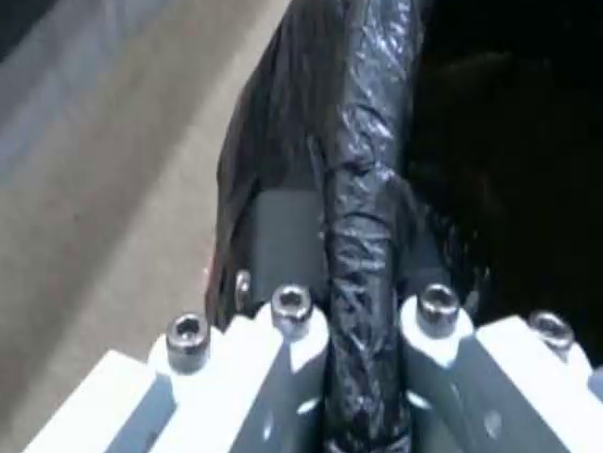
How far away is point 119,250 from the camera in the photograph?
20.64 inches

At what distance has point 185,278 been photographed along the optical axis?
0.523 metres

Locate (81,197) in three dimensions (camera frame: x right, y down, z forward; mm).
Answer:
(-234, -24, 542)

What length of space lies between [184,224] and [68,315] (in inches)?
5.17

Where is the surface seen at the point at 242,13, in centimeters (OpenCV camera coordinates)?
(-7.9, -21.7, 68.5)

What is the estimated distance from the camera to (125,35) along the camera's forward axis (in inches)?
24.98

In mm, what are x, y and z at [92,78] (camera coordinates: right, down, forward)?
(-252, -134, 606)

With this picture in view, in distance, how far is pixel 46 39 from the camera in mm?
513

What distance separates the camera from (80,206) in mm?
537

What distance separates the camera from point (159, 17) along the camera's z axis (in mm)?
661

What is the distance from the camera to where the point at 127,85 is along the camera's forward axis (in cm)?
60.9

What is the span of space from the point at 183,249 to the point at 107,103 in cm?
17.6

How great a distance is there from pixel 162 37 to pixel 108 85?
87 millimetres

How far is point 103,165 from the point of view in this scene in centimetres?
56.1

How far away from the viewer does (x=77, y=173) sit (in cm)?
55.3
